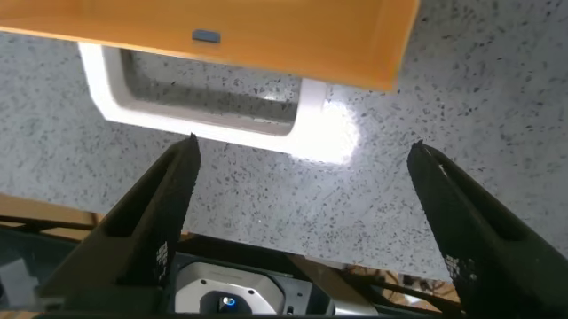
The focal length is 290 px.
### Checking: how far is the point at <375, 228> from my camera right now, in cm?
24.2 cm or so.

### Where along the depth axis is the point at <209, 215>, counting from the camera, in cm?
Roughly 26.2 cm from the viewpoint.

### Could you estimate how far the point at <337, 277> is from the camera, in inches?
14.1 in, roughly.

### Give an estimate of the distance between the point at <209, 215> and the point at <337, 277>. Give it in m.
Roughly 0.192 m in a straight line.

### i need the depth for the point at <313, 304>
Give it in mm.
It's 355 mm away.

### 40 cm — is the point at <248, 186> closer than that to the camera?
yes

